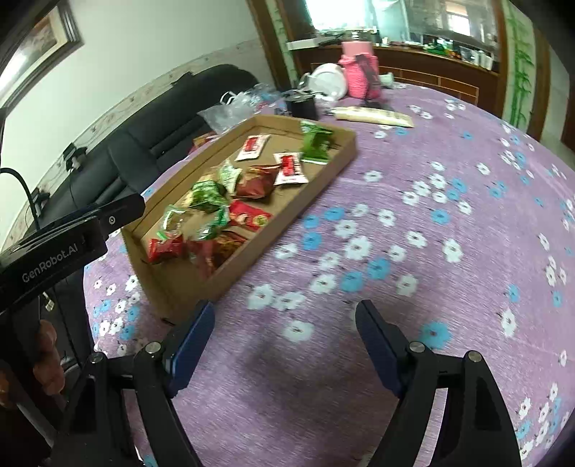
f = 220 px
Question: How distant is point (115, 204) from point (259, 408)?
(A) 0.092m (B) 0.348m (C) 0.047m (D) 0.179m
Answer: D

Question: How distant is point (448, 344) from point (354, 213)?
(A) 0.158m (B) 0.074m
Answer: A

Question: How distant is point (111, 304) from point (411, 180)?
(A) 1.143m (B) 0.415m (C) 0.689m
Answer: B

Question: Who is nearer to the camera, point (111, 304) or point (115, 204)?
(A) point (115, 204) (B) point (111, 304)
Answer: A

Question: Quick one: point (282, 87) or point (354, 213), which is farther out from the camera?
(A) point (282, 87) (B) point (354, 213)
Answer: A

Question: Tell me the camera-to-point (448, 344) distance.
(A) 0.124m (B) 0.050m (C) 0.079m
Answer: A

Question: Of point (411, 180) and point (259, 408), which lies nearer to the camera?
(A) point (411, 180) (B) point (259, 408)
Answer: B

